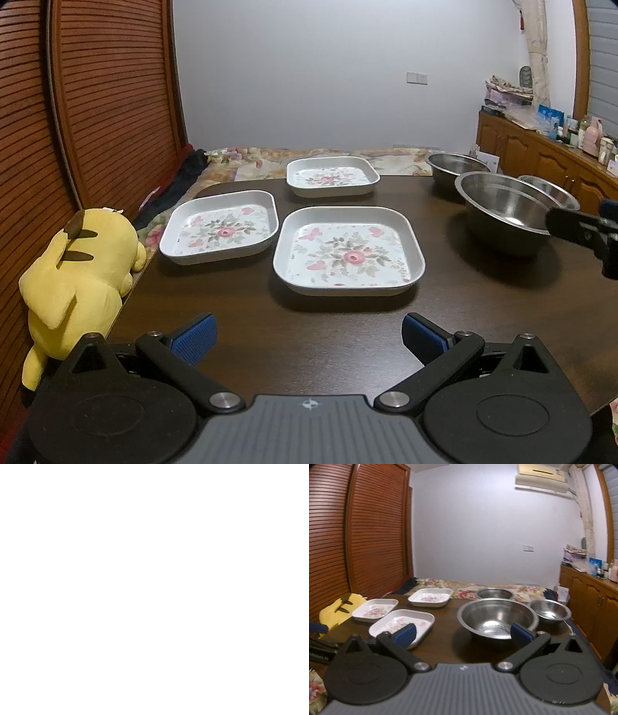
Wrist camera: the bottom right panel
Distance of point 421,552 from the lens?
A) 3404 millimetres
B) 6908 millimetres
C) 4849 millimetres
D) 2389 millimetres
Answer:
D
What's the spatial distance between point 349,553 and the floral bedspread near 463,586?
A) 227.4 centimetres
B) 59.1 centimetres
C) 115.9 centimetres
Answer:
C
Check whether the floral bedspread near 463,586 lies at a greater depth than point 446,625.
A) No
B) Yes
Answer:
B
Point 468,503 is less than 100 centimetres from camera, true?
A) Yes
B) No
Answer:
B
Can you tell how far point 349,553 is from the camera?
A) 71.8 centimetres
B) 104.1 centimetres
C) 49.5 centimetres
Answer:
A
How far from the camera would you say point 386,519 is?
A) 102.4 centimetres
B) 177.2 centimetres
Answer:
A
